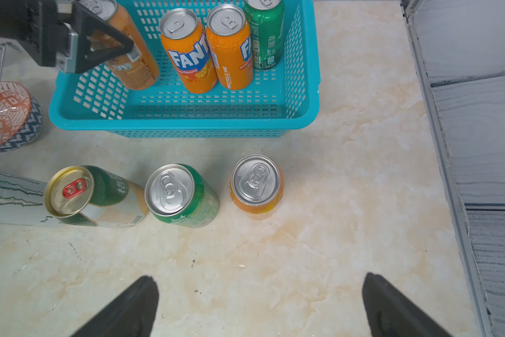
shift to point the fingers at the orange can @ <227, 25> (m; count right and down as positive) = -0.048, -0.104
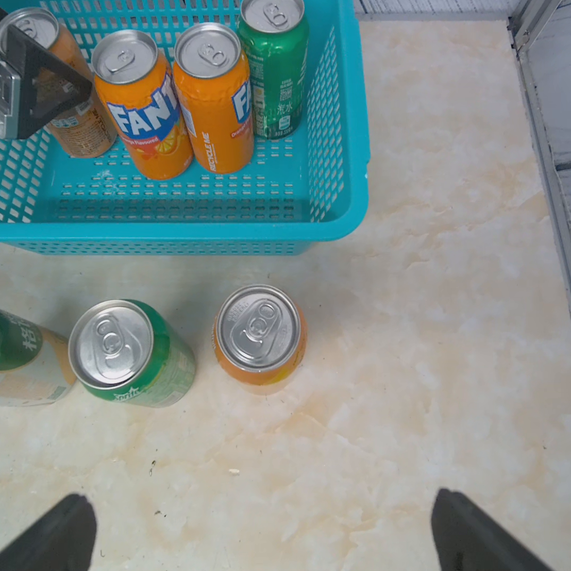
shift to point the fingers at the orange can @ <128, 61> (m; count right and down as positive) = -0.110, -0.117
